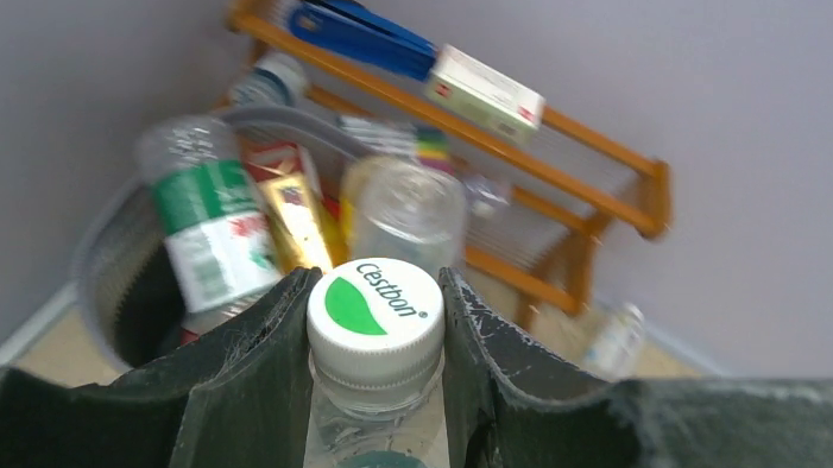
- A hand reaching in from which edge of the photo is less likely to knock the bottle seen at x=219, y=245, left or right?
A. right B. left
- A
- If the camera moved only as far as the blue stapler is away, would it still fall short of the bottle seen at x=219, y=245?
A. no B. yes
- A
